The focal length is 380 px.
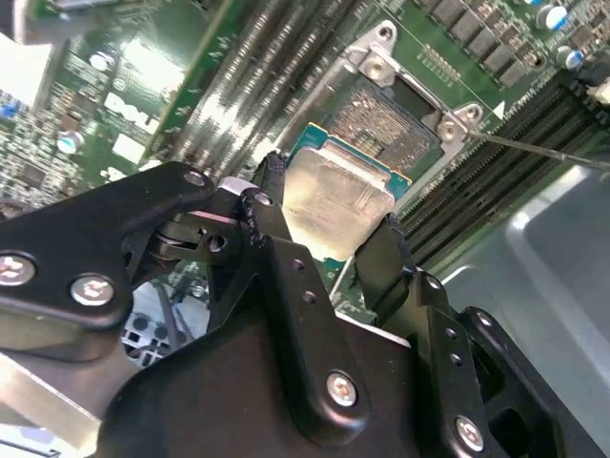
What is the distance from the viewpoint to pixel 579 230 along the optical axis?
0.582 feet

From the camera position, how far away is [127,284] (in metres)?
0.065

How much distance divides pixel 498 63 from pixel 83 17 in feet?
0.525

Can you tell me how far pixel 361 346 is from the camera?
0.083 m

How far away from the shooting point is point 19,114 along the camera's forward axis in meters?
0.179

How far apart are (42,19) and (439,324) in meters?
0.133

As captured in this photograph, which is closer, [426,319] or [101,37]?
[426,319]

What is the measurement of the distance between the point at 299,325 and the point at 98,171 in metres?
0.172

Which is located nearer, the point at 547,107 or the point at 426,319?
the point at 426,319

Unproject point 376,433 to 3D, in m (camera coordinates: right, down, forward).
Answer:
(0.013, 0.036, 0.066)

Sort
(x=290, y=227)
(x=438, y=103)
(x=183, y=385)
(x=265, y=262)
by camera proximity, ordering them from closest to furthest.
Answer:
1. (x=183, y=385)
2. (x=265, y=262)
3. (x=290, y=227)
4. (x=438, y=103)

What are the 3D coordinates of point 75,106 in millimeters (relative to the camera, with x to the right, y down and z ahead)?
(-107, -57, 177)

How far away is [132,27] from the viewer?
15.7cm

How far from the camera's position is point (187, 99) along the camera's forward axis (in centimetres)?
15.5

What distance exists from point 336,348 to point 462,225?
0.546 feet

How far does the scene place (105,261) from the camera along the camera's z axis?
6.7 cm

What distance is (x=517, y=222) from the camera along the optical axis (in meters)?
0.206

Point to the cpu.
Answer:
(338, 196)
